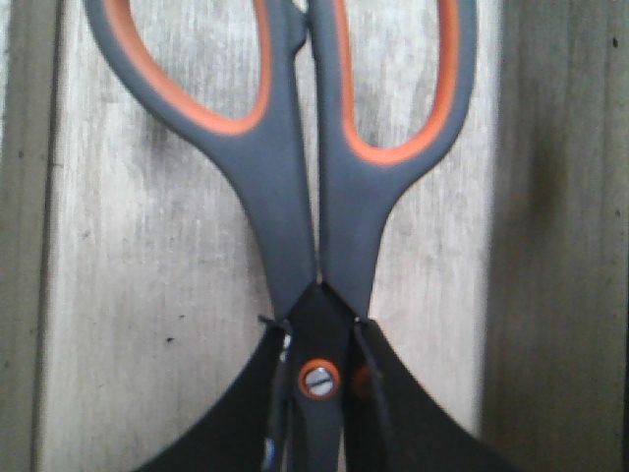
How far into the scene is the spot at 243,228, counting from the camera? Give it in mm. I'd estimate 157 millimetres.
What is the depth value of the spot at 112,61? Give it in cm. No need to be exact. 9 centimetres.
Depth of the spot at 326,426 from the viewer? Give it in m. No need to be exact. It's about 0.11 metres away.
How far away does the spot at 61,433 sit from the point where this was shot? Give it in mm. The spot at 61,433 sits about 142 millimetres away.
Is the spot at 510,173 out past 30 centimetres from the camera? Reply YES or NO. NO
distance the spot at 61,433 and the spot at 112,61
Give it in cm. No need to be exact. It comes to 11 centimetres.
